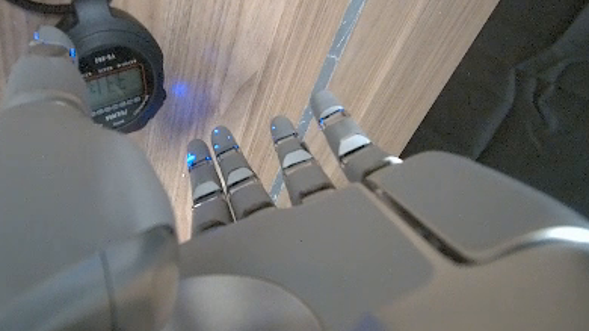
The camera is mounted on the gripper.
far object the black stopwatch @ (114,65) vs the point at (174,32): the point at (174,32)
lens-to-point at (263,46) distance: 8.9 in
z offset the point at (503,139) from the point at (239,55): 9.3 in
distance the black stopwatch @ (114,65) to the point at (263,139): 6.9 in
the point at (503,139) / the point at (443,29) distance: 5.7 in
